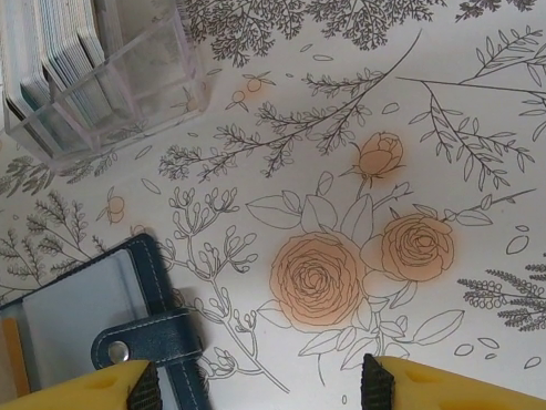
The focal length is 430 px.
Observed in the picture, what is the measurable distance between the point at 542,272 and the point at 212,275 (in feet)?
0.419

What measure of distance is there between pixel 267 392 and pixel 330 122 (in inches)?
4.57

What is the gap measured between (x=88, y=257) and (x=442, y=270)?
6.51 inches

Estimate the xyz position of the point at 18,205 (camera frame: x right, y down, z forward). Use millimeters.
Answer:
(-143, 0, 236)

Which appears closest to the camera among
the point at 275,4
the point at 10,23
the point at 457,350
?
the point at 457,350

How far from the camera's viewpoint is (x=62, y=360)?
0.206 meters

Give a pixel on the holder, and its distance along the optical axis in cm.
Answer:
(64, 319), 20.8 cm

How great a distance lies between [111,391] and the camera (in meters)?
0.072

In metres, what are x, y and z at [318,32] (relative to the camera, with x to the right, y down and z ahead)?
(0.020, -0.077, 0.196)

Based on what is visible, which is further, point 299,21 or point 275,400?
point 299,21

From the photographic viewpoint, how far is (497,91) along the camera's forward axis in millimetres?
168

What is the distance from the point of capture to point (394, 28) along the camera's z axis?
18.6 centimetres

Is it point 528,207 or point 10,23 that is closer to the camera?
point 528,207

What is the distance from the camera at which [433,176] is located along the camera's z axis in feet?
0.559

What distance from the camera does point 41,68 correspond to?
16.9 cm

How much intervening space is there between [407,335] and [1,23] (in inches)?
8.32

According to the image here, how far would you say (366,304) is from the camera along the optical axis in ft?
0.557

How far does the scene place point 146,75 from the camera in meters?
0.188

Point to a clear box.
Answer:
(158,70)
